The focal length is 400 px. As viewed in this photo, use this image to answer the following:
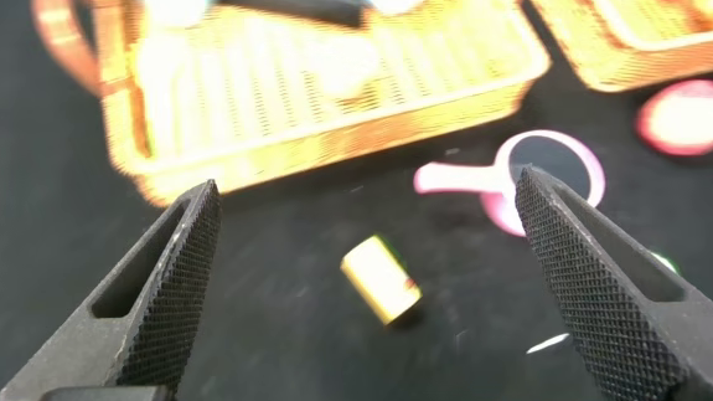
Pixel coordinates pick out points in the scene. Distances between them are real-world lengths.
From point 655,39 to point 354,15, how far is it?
1.189 feet

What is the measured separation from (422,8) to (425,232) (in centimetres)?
28.7

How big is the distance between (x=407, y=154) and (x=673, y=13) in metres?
0.403

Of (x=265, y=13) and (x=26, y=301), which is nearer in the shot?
(x=26, y=301)

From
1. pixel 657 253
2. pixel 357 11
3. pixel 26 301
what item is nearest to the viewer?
pixel 26 301

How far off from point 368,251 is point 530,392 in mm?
168

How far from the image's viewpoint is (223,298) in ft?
1.112

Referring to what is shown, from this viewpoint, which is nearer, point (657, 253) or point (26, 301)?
point (26, 301)

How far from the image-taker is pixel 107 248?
1.141ft

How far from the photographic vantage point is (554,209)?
0.102 m

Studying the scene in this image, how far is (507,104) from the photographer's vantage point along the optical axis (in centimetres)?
41.7

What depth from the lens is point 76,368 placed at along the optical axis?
0.063 metres

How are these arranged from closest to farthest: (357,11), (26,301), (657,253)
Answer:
(26,301), (657,253), (357,11)

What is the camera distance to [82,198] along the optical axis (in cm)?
36.4

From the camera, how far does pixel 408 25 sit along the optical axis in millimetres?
480

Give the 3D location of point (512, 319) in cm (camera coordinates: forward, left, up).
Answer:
(34.9, -13.3, -10.2)

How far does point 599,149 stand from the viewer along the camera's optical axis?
42.9 cm

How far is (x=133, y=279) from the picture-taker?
0.269ft

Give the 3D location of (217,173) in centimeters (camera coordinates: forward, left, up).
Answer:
(35.0, 12.3, 2.4)

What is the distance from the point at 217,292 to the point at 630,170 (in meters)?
0.423

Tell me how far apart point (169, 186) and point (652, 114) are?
478 millimetres

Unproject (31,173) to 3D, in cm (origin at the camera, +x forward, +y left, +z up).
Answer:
(37.0, 31.6, 2.7)

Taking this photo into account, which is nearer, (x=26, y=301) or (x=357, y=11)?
(x=26, y=301)
